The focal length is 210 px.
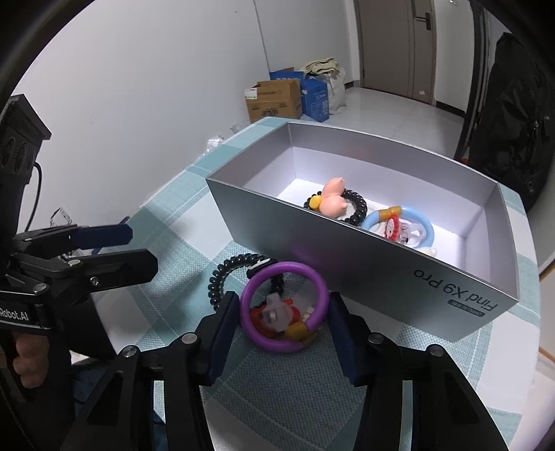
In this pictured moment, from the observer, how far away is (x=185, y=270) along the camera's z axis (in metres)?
0.159

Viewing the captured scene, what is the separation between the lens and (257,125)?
321 mm

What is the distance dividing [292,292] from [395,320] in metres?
0.069

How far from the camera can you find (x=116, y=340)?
12.1 cm

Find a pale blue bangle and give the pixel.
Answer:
[427, 226]

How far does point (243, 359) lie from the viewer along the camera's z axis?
11.1 cm

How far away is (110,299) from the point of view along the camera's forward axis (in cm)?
14.7

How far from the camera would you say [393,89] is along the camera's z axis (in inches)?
64.72

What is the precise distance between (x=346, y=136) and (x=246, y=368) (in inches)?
6.92

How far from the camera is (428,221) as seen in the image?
0.444 feet

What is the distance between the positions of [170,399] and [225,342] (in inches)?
1.66

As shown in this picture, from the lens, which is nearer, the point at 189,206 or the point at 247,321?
the point at 247,321

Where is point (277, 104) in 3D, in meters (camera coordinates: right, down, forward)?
(-0.029, -0.690, 0.925)

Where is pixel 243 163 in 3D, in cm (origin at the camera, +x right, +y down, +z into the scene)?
(-2.9, -5.5, 14.5)

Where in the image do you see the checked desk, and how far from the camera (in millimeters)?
[295,392], 96 millimeters

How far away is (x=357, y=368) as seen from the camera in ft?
0.205

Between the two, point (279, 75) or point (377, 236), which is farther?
point (279, 75)

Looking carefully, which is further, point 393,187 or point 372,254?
point 393,187

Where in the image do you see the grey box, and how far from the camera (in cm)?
(364, 263), 9.3 cm

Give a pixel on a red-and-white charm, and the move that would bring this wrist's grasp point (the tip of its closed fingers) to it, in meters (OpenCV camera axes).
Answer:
(393,227), offset (0.075, -0.046, 0.004)

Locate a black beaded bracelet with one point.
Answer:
[222,273]

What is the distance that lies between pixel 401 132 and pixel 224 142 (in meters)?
1.299

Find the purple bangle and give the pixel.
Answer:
[314,288]
